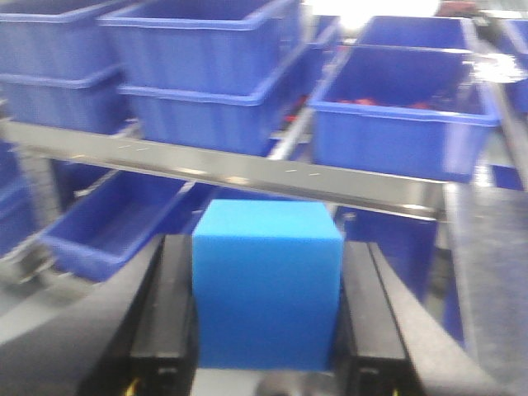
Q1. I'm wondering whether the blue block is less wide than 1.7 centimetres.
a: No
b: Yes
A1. a

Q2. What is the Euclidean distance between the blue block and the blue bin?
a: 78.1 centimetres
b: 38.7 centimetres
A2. a

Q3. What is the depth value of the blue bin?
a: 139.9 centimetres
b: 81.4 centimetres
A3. b

